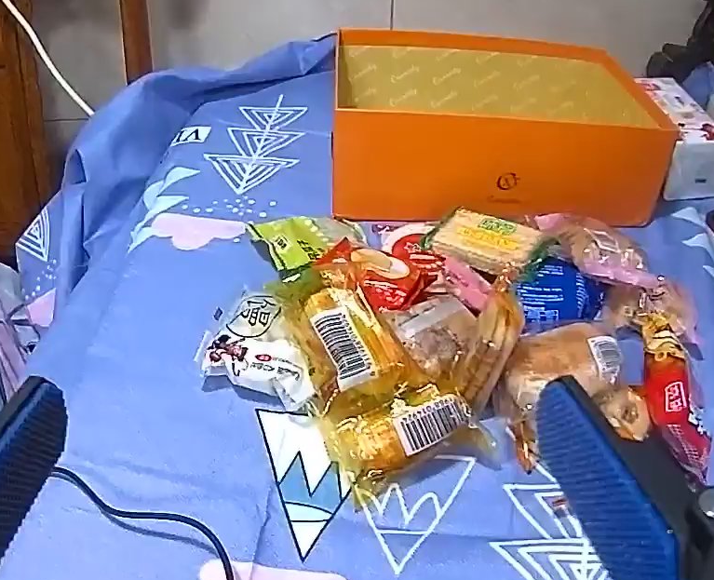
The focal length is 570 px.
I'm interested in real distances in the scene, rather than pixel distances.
From the point at x=522, y=71 to the point at x=531, y=133 it is 0.22 m.
The depth of the point at x=71, y=165 exceeds that of the point at x=531, y=133 by 0.14 m.
The point at x=411, y=17 lies at a distance from the point at x=237, y=441 of about 0.62 m.
The estimated depth of the point at x=237, y=441 from the camera is 0.37 m.
The point at x=411, y=17 has a depth from the camera of 0.73 m.
Relative to the camera, the point at x=680, y=227 sits at a depth of 0.54 m.
